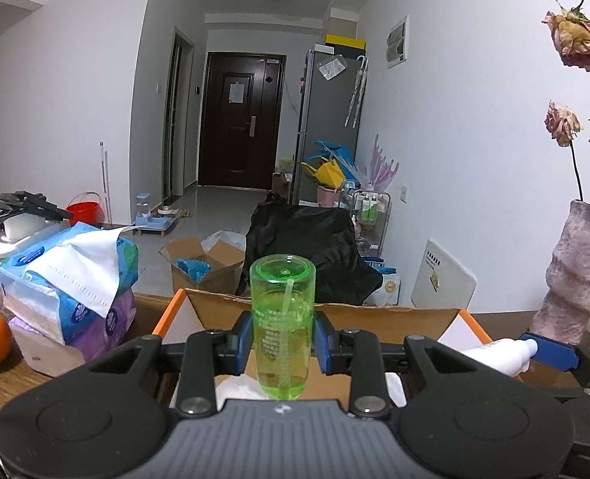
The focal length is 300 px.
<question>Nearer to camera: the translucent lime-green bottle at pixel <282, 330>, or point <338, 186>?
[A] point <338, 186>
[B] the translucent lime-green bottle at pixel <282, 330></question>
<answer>B</answer>
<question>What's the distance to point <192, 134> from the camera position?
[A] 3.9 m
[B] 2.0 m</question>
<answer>A</answer>
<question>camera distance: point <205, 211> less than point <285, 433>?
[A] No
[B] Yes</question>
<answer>A</answer>
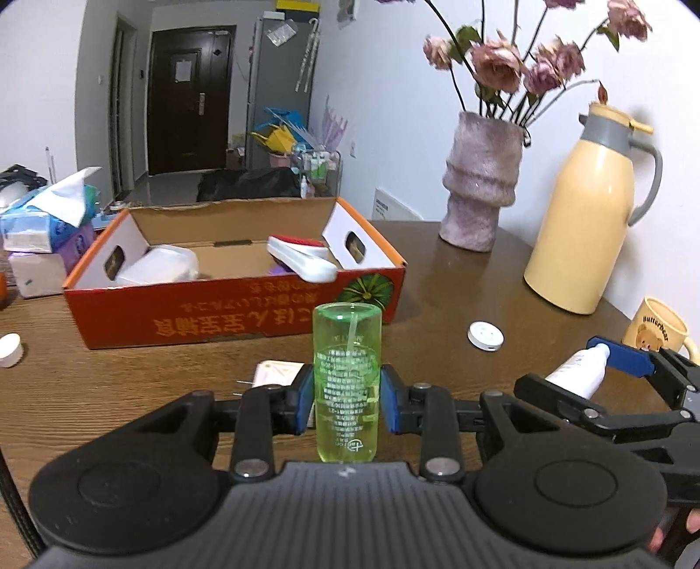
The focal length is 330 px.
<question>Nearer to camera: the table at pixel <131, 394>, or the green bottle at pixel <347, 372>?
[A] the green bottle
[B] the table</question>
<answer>A</answer>
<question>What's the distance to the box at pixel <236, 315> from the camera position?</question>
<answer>0.3 m.</answer>
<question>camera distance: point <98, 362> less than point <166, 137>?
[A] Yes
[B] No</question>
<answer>A</answer>
